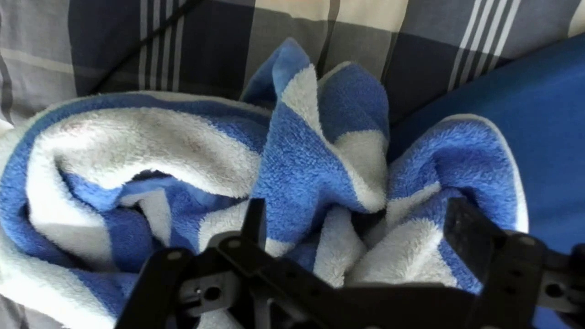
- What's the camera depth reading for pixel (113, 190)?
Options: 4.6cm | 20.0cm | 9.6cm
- 20.0cm
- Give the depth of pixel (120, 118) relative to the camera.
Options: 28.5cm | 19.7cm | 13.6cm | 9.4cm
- 19.7cm
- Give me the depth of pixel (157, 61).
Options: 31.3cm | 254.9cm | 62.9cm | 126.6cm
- 31.3cm
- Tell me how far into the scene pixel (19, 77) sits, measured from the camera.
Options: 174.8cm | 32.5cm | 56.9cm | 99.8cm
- 32.5cm
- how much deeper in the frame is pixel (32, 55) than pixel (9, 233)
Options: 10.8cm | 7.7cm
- 7.7cm
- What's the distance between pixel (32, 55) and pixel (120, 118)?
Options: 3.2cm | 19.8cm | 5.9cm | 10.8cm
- 19.8cm
